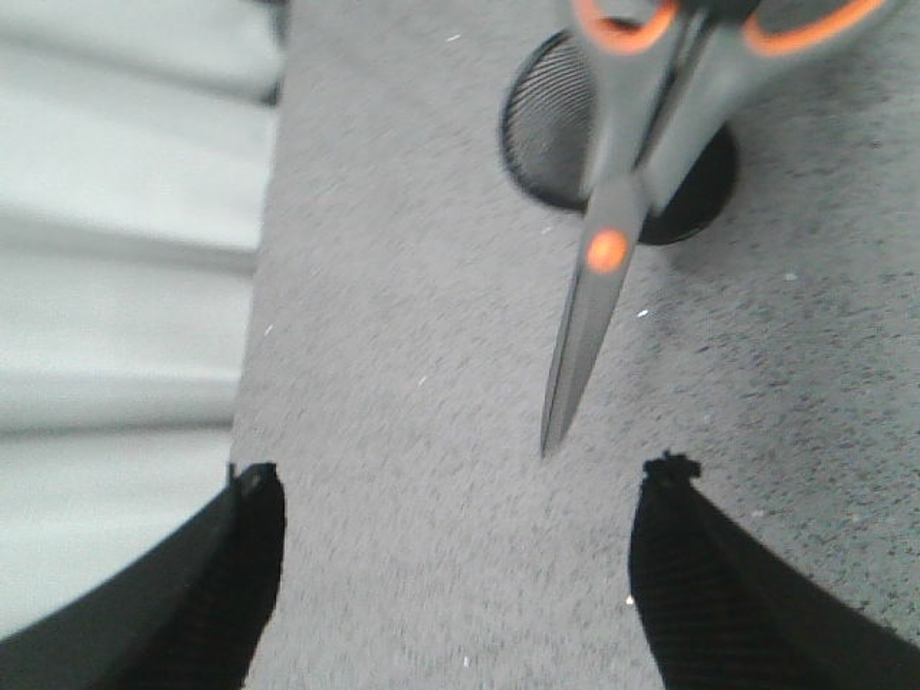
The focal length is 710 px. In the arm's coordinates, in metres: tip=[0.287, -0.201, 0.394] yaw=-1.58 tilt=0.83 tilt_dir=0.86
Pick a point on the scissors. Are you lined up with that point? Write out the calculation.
Scissors: at (672, 75)
Where the gripper would land if lowered vertically: (828, 465)
Offset right in the picture ~ 0.008 m (measured in the arm's xy plane; from this camera angle, the point appears left of the landing spot)
Offset up in the picture ~ 0.104 m
Picture right, in the arm's axes = (cos(yaw), sin(yaw)) = (cos(-1.58), sin(-1.58)) = (-0.009, -1.000)
Picture up, in the arm's axes = (-sin(yaw), cos(yaw)) = (1.000, -0.009)
Move = offset right * picture right + offset up * picture up = 0.008 * (-0.009, -1.000) + 0.104 * (1.000, -0.009) = (0.104, -0.009) m
Target = tip + move = (0.287, -0.201) + (0.104, -0.009) = (0.391, -0.210) m
Distance to move = sqrt(0.104**2 + (-0.009)**2) = 0.104 m
Lined up (within 0.02 m)? 0.104 >= 0.02, so no
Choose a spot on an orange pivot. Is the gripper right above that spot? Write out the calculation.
Orange pivot: at (608, 250)
Where the gripper would land if lowered vertically: (828, 465)
Offset right in the picture ~ -0.018 m
Offset up in the picture ~ 0.065 m
Picture right, in the arm's axes = (cos(yaw), sin(yaw)) = (cos(-1.58), sin(-1.58)) = (-0.009, -1.000)
Picture up, in the arm's axes = (-sin(yaw), cos(yaw)) = (1.000, -0.009)
Move = offset right * picture right + offset up * picture up = -0.018 * (-0.009, -1.000) + 0.065 * (1.000, -0.009) = (0.065, 0.017) m
Target = tip + move = (0.287, -0.201) + (0.065, 0.017) = (0.352, -0.184) m
Distance to move = sqrt(0.065**2 + 0.017**2) = 0.067 m
Lined up (within 0.02 m)? 0.067 >= 0.02, so no
